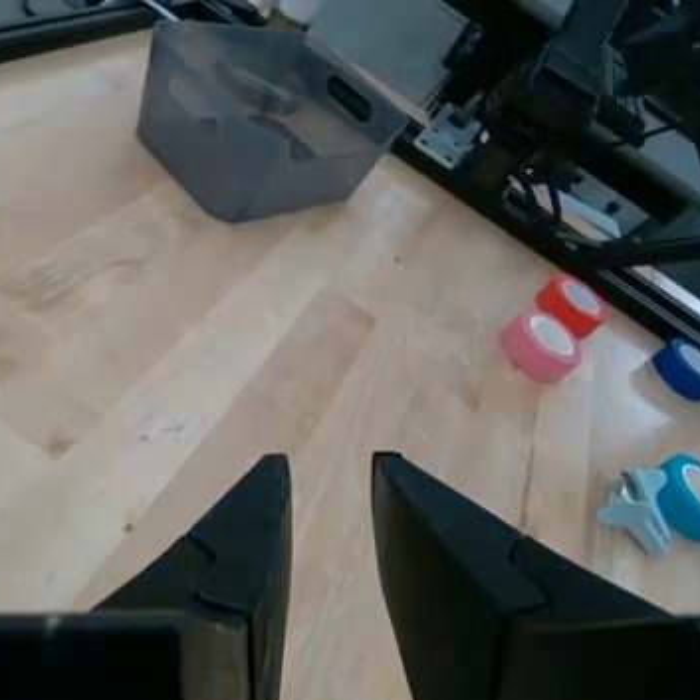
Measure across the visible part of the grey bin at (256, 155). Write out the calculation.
True size ~ 20.0 cm
Opposite edges: (153, 41), (350, 195)
Size in pixels = sqrt((350 - 153)**2 + (195 - 41)**2) = 250 px
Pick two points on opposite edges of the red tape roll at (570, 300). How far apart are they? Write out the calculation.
True size ~ 5.7 cm
Opposite edges: (545, 283), (597, 324)
Size in pixels = sqrt((597 - 545)**2 + (324 - 283)**2) = 66 px
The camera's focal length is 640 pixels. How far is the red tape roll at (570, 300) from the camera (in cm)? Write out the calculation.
Distance from the camera = focal length * true size / size in pixels = 640 * 5.7 / 66 = 55.3 cm
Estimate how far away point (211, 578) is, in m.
0.065
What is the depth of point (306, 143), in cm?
60.7
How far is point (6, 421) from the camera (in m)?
0.295
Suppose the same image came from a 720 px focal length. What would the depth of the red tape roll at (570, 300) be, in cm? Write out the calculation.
Distance from the camera = focal length * true size / size in pixels = 720 * 5.7 / 66 = 62.2 cm
